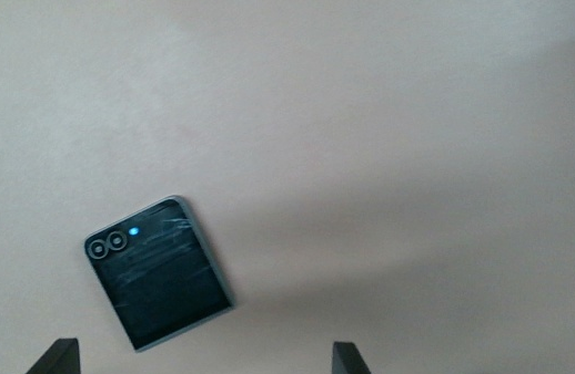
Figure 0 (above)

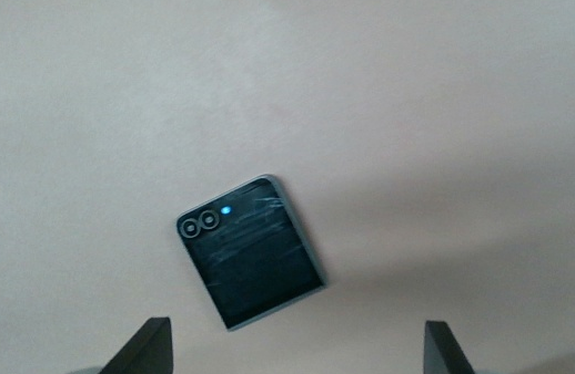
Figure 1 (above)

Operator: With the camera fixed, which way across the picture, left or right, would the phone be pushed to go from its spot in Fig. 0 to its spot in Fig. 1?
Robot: Right
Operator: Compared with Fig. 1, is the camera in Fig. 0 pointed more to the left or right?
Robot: Right
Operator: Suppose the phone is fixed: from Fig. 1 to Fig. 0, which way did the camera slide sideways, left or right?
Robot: Right
